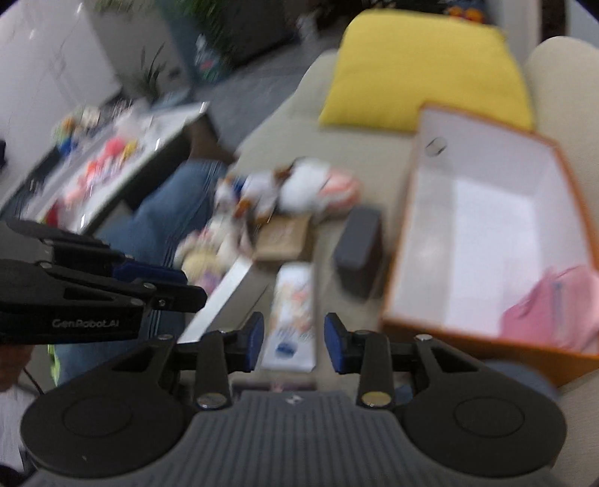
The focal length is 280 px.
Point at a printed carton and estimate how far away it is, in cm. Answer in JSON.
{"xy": [294, 311], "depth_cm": 29.1}
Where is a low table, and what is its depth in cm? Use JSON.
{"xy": [179, 116], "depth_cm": 89.2}
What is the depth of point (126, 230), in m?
0.341
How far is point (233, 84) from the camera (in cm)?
227.3
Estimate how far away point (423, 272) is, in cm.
29.3
